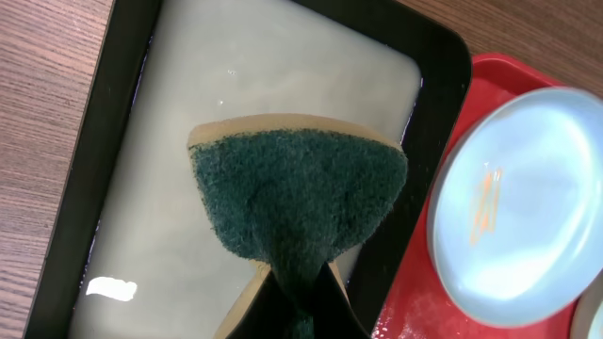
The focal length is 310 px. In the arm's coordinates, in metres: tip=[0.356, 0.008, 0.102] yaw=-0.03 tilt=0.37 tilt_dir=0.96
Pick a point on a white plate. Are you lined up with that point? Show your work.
White plate: pixel (515, 217)
Where the gripper would land: (264, 195)
Gap right in the picture ≈ 0.208 m
Gap up in the picture ≈ -0.026 m
Picture right, in the arm's axes = (cos(yaw), sin(yaw)) = (cos(-0.03), sin(-0.03)) = (1.000, -0.030)
Picture up, in the arm's axes = (-sin(yaw), cos(yaw)) = (0.030, 1.000)
Move = gap right × picture right + gap up × picture up = 0.208 × (1.000, -0.030) + (-0.026) × (0.030, 1.000) = (0.207, -0.032) m
New position = tip + move = (0.356, 0.008) + (0.207, -0.032) = (0.563, -0.024) m
Distance to move = √(0.207² + (-0.032)²) = 0.209 m
Lined up (within 0.02 m)? 0.209 ≥ 0.02, so no
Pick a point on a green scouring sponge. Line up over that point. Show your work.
Green scouring sponge: pixel (300, 174)
Where the gripper would land: (264, 195)
Gap right in the picture ≈ -0.003 m
Gap up in the picture ≈ 0.036 m
Picture right, in the arm's axes = (cos(yaw), sin(yaw)) = (cos(-0.03), sin(-0.03)) = (1.000, -0.030)
Picture up, in the arm's axes = (-sin(yaw), cos(yaw)) = (0.030, 1.000)
Move = gap right × picture right + gap up × picture up = -0.003 × (1.000, -0.030) + 0.036 × (0.030, 1.000) = (-0.002, 0.036) m
New position = tip + move = (0.356, 0.008) + (-0.002, 0.036) = (0.354, 0.044) m
Distance to move = √((-0.002)² + 0.036²) = 0.036 m
Already lined up (within 0.02 m)? 0.036 ≥ 0.02, so no
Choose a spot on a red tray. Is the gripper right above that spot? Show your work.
Red tray: pixel (421, 315)
Where the gripper would land: (264, 195)
Gap right in the picture ≈ 0.128 m
Gap up in the picture ≈ -0.107 m
Picture right, in the arm's axes = (cos(yaw), sin(yaw)) = (cos(-0.03), sin(-0.03)) = (1.000, -0.030)
Picture up, in the arm's axes = (-sin(yaw), cos(yaw)) = (0.030, 1.000)
Move = gap right × picture right + gap up × picture up = 0.128 × (1.000, -0.030) + (-0.107) × (0.030, 1.000) = (0.125, -0.111) m
New position = tip + move = (0.356, 0.008) + (0.125, -0.111) = (0.481, -0.103) m
Distance to move = √(0.125² + (-0.111)²) = 0.167 m
Lined up (within 0.02 m)? 0.167 ≥ 0.02, so no
